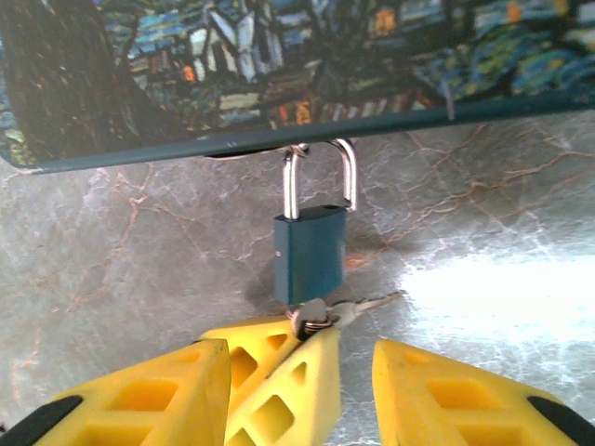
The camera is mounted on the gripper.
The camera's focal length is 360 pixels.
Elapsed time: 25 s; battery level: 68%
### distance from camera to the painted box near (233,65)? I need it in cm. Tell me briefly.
Around 6.4 cm.

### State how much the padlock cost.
Can't tell from the photo.

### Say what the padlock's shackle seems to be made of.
The shackle seems to be made of shiny metal.

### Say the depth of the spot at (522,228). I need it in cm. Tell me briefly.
Roughly 11.6 cm.

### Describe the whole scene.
A dark blue-green padlock with a silver shackle lies on a grey, marble-like surface with brownish veins, with keys at its lower end. Above it is the edge of an object decorated with a painted scene of a town and a dark tree-like shape. Yellow gripper fingers reach in from the bottom, and a bright glare shines on the right.

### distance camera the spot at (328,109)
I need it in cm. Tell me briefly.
Around 6.0 cm.

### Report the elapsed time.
The elapsed time is 25 s.

